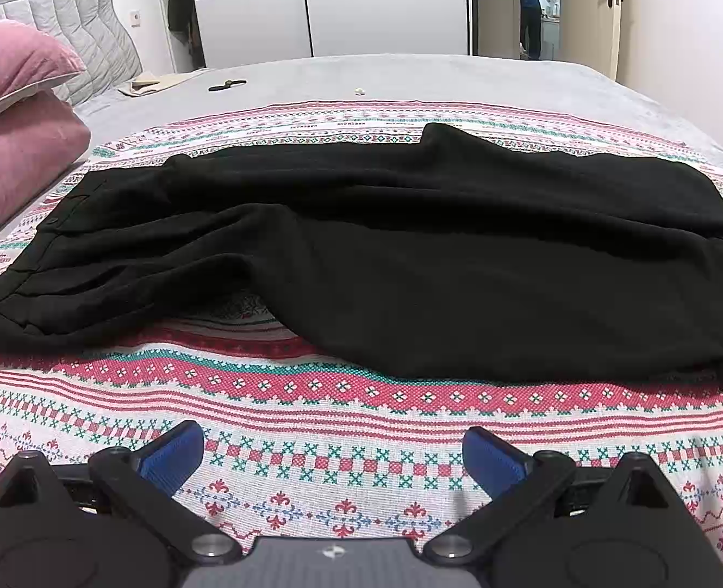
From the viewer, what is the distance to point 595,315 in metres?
0.231

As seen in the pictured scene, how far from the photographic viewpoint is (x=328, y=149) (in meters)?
0.417

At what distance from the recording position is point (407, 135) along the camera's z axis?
51.9 cm

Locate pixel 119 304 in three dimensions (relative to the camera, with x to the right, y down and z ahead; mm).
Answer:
(-142, 3, 210)

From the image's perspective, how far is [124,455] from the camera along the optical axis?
0.283ft

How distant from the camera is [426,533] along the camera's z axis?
13.6 cm

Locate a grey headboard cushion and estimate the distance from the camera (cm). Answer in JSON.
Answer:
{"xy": [74, 33], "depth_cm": 105.4}

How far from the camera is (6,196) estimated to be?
436mm

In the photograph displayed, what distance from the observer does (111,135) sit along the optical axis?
2.429 feet

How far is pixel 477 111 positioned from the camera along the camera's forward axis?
638mm

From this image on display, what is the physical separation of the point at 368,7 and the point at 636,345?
88.94 inches

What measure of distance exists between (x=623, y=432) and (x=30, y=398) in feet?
1.101

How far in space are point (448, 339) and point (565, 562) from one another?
6.67 inches

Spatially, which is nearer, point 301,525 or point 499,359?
point 301,525

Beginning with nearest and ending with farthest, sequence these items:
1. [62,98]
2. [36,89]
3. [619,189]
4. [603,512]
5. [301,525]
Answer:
1. [603,512]
2. [301,525]
3. [619,189]
4. [36,89]
5. [62,98]

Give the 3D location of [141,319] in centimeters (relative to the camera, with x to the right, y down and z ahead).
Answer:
(-12.9, 1.2, 21.5)

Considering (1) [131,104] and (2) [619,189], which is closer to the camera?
(2) [619,189]

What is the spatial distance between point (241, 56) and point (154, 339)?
7.747ft
